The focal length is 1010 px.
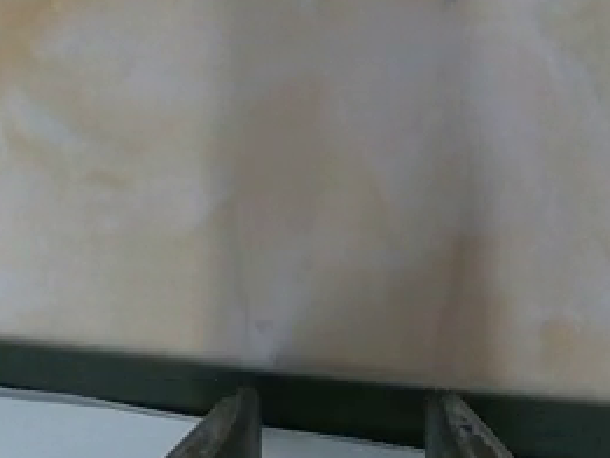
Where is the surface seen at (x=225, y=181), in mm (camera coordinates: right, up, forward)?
(-11, 7, 143)

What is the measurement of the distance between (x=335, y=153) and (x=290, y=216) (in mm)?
11

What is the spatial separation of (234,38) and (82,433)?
2.61 inches

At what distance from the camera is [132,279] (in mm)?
150

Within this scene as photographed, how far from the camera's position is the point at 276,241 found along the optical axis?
0.476ft

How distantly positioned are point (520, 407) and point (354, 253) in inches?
1.35

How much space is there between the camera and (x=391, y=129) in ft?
0.452

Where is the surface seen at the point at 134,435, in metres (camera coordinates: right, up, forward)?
(-0.026, -0.032, 0.158)

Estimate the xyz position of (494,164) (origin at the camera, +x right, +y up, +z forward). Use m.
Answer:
(0.026, 0.009, 0.137)

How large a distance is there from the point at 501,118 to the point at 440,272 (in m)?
0.024

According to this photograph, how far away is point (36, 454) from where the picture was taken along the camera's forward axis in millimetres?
161

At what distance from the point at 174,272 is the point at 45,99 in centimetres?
3.0

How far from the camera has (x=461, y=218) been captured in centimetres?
14.0

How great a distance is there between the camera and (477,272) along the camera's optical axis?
14.3 cm

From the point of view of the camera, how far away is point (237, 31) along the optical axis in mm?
136

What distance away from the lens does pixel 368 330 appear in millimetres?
148

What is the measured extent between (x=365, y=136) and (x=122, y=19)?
36 mm

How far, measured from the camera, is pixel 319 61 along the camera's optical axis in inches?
5.36
